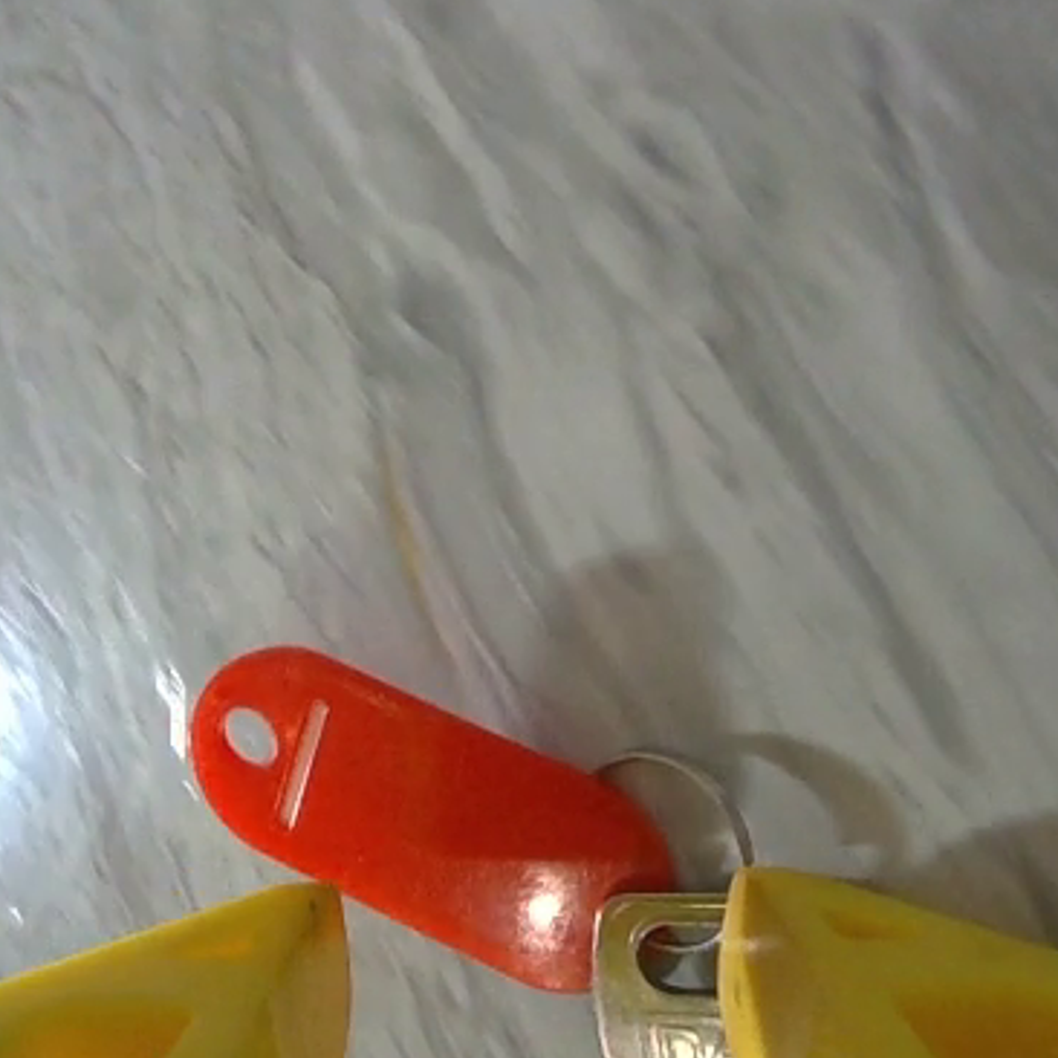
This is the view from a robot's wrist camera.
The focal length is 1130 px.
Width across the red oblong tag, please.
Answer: ~1.9 centimeters
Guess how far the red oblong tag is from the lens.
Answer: ~10.1 centimeters
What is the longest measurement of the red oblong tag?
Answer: ~4.4 centimeters
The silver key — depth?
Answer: ~9.6 centimeters
